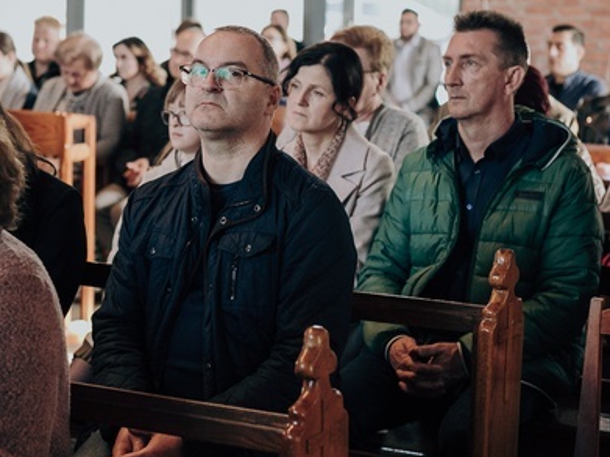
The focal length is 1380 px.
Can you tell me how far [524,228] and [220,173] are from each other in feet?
3.13

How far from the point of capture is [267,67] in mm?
3007

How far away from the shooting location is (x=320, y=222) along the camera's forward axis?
281 cm

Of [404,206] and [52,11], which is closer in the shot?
[404,206]

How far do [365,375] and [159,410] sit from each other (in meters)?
1.10

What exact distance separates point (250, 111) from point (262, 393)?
613 millimetres

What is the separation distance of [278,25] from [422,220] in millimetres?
6562

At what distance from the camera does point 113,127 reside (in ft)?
24.2

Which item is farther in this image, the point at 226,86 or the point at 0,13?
the point at 0,13

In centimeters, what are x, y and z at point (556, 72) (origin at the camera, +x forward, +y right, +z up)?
(842, 151, 94)

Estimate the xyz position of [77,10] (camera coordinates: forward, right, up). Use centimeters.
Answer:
(1147, -191, 183)

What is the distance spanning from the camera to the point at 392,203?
3.79 metres

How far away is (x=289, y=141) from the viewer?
4580 millimetres

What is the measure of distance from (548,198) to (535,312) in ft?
0.96

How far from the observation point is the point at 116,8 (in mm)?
11373

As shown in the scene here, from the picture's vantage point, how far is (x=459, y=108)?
3691 millimetres

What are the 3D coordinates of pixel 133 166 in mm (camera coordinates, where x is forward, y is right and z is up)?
(7002, -873, 317)

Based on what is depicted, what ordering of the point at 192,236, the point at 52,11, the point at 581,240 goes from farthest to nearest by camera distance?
1. the point at 52,11
2. the point at 581,240
3. the point at 192,236

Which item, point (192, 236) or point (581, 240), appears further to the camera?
point (581, 240)

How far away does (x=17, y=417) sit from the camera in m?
2.13

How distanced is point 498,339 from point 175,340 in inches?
27.0

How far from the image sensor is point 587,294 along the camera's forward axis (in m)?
3.52

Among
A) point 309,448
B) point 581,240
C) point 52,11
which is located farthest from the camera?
point 52,11
